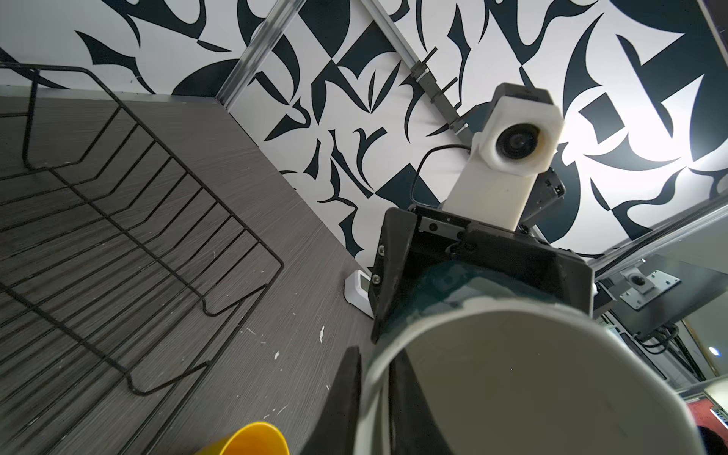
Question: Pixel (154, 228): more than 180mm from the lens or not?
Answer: yes

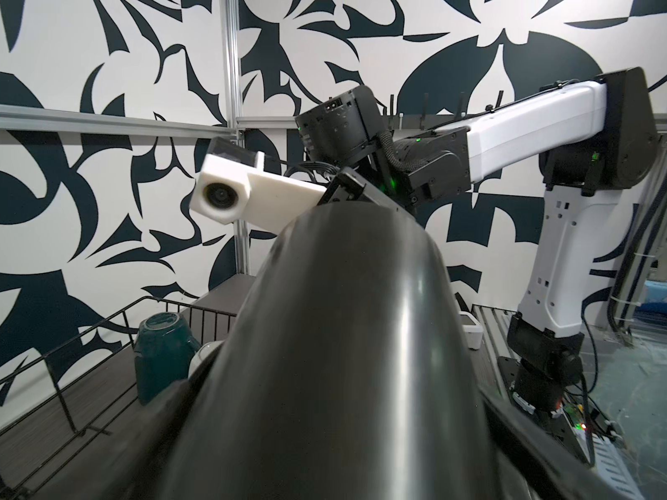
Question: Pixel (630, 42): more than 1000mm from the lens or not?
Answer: no

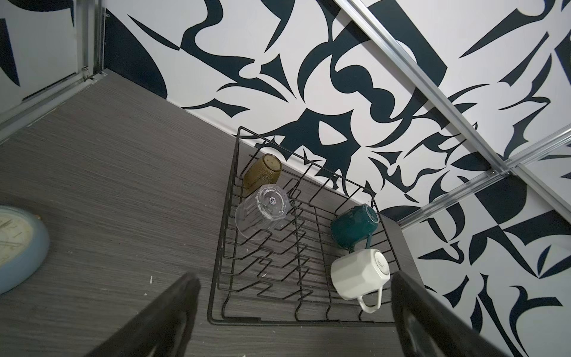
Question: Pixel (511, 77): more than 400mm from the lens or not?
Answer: yes

